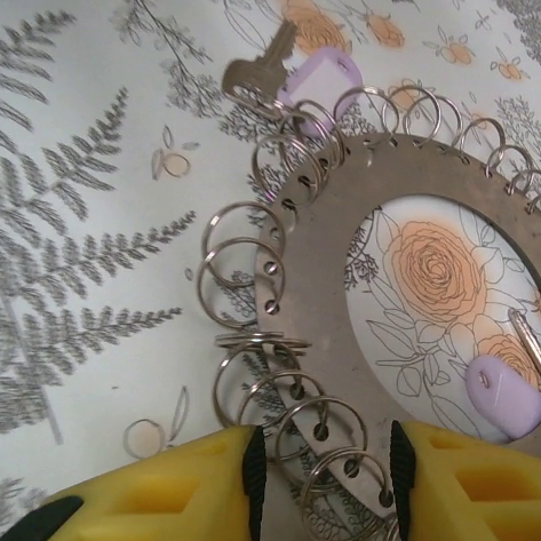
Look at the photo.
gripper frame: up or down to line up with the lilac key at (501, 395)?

Go down.

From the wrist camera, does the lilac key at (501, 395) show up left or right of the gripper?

Pretty sure it's right.

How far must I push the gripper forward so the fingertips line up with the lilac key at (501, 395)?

It's 43mm.

